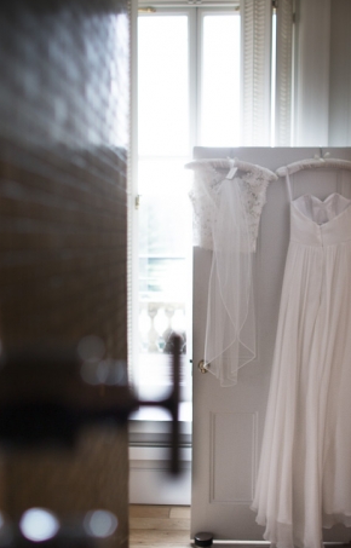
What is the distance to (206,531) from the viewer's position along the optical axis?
9.32 feet

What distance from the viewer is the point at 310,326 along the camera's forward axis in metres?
2.59

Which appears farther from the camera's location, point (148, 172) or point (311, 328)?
point (148, 172)

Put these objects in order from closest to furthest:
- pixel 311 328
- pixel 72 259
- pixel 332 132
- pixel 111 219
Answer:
pixel 72 259, pixel 111 219, pixel 311 328, pixel 332 132

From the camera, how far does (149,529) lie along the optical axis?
2984mm

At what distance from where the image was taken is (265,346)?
2.80m

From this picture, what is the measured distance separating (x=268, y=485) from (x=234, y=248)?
1.02m

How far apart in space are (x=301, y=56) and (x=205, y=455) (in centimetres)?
198

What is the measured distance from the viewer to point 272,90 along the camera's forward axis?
3253 mm

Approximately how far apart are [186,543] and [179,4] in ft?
8.75

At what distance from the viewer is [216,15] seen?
3366 mm

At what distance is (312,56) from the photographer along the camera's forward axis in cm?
318

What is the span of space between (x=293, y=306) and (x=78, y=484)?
2440mm

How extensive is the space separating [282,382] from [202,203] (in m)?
0.83

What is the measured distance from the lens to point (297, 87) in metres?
3.23

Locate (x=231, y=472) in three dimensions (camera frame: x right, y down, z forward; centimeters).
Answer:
(26, 90, 283)

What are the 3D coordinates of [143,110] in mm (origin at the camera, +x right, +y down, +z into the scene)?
(-167, -851, 3382)

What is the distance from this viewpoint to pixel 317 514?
8.27 feet

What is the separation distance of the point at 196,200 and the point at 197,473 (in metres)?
1.23

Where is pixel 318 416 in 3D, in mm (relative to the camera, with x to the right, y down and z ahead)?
(584, 581, 2547)

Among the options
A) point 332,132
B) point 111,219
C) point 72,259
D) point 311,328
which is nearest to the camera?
point 72,259

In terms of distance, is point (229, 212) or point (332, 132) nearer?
point (229, 212)

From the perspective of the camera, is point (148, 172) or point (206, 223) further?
point (148, 172)
